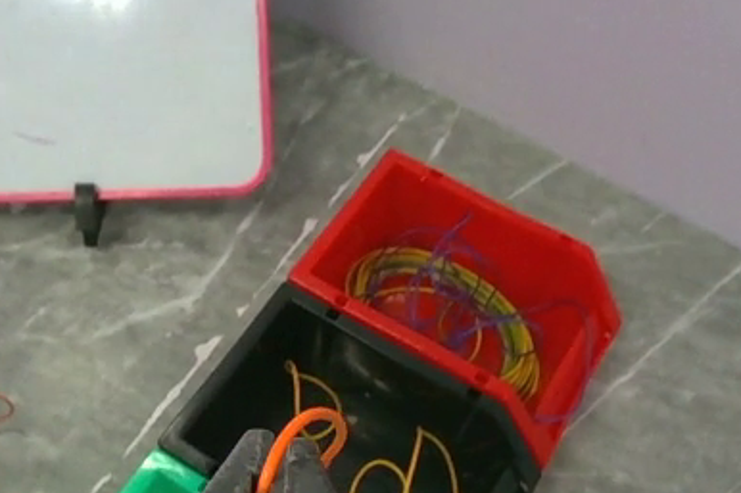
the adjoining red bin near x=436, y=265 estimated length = 17.9 centimeters
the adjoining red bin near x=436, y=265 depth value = 55.9 centimeters
